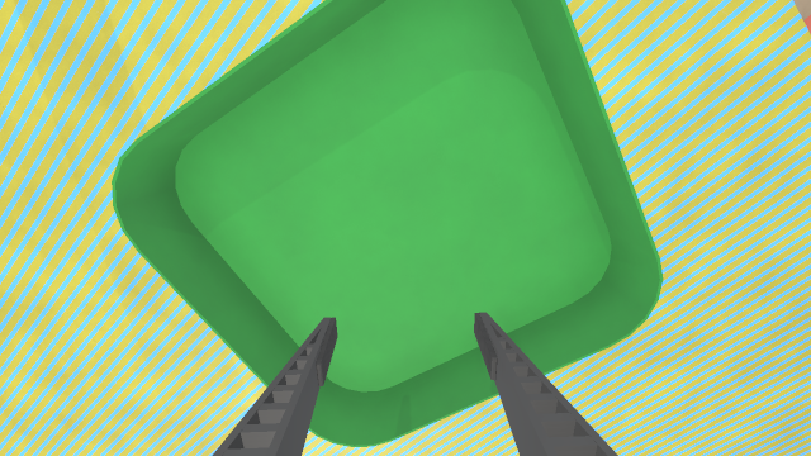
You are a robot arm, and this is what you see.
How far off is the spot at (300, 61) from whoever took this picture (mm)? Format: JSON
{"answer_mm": 238}
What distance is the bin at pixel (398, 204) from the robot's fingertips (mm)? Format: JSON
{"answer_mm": 130}
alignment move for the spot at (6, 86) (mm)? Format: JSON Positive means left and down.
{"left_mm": 297, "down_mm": -122}
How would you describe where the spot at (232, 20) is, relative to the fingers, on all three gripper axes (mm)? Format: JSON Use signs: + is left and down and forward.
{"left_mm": 120, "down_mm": -164, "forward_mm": 126}
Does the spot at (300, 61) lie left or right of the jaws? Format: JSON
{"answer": "left"}
